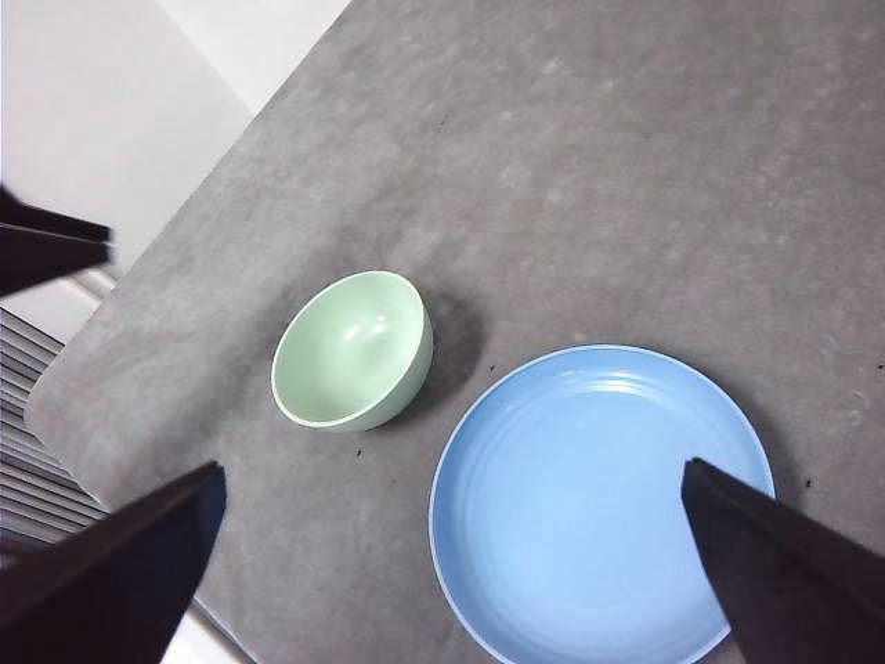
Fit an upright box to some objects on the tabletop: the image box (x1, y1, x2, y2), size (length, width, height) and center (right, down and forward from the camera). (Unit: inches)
light green bowl: [271, 271, 433, 432], [5.6, 5.3, 1.9], [-2.6, 0.7, 19.6] in

